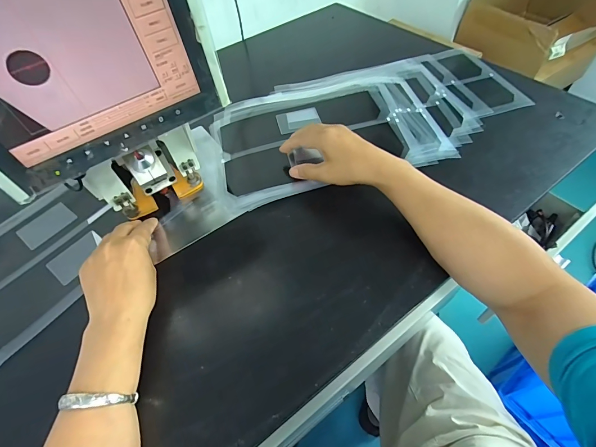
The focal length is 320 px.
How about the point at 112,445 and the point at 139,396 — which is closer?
the point at 112,445

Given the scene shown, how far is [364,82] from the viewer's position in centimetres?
56.8

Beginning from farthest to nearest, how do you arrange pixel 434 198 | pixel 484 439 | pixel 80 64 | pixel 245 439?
pixel 484 439, pixel 434 198, pixel 245 439, pixel 80 64

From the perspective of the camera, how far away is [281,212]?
0.44m

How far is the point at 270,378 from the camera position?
1.007ft

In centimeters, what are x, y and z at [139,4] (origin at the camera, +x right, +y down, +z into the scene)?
(-12.3, -17.0, 24.7)

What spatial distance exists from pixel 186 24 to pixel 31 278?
14.02 inches

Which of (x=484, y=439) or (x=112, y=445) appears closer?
(x=112, y=445)

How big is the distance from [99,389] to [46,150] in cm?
20.8

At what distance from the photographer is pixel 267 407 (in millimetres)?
294

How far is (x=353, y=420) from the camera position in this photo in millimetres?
940

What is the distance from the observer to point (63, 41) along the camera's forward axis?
0.773 feet

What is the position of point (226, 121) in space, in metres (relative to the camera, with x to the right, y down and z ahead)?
(-0.124, -0.177, 0.551)

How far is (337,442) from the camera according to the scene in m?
0.92

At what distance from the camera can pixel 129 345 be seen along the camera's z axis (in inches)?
11.94

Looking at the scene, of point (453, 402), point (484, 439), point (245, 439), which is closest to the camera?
point (245, 439)

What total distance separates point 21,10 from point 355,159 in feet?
1.00

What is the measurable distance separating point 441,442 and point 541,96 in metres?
0.57

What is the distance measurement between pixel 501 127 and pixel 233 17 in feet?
3.14

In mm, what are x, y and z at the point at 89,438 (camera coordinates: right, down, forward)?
(-160, 166, 246)

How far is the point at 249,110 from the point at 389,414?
625mm

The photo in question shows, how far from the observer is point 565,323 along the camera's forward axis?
285 millimetres
